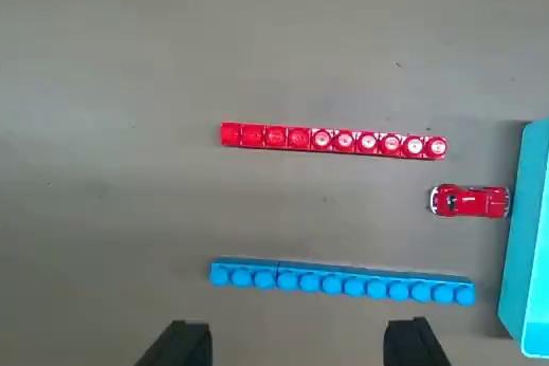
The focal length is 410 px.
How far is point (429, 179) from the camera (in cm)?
60.5
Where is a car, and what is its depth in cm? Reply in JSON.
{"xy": [469, 202], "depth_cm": 58.9}
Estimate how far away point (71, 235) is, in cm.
61.7
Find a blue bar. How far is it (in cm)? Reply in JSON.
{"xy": [343, 281], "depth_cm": 55.8}
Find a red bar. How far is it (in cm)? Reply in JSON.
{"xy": [334, 140], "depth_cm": 54.7}
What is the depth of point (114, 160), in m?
0.605
